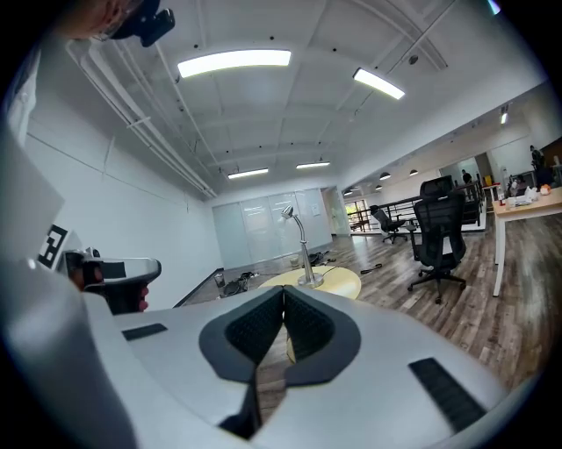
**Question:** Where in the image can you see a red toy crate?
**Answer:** There isn't a red toy crate in this view.

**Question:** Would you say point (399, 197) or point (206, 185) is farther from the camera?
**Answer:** That's point (399, 197).

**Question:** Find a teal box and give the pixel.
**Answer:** This image doesn't seem to have a teal box in it.

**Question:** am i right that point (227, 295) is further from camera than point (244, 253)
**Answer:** No.

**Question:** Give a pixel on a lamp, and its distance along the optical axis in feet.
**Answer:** (302, 245), 2.4 feet

